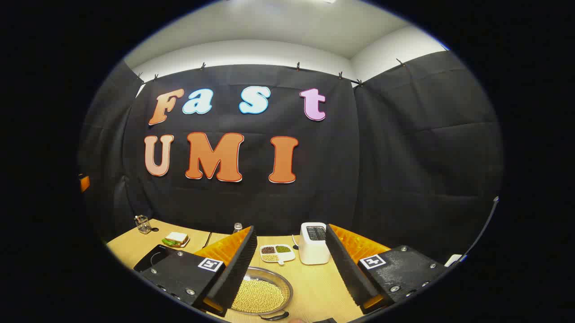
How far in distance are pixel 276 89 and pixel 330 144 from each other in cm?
56.6

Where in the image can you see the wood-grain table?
(314, 287)

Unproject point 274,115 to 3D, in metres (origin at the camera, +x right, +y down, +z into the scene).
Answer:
(-0.082, -0.344, 0.840)

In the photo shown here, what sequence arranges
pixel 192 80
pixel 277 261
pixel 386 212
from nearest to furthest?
1. pixel 277 261
2. pixel 386 212
3. pixel 192 80

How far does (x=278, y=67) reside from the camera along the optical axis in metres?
0.869

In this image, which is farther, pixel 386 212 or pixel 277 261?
pixel 386 212

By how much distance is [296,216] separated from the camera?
2.800ft

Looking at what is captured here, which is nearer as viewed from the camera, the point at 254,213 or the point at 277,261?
the point at 277,261

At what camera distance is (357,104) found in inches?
38.67

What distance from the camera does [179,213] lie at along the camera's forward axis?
0.684 metres

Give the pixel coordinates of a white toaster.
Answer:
(314, 242)

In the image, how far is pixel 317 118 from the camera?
2.973ft

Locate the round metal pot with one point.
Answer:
[263,294]

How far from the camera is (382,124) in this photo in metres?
0.768

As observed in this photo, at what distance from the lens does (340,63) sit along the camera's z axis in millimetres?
1171

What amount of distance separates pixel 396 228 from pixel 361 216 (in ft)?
0.924

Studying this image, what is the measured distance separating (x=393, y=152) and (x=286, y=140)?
2.177ft

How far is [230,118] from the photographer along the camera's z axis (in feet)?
2.561

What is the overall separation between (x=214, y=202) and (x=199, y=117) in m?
0.608

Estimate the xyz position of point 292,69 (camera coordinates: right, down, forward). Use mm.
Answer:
(37, -842, 888)
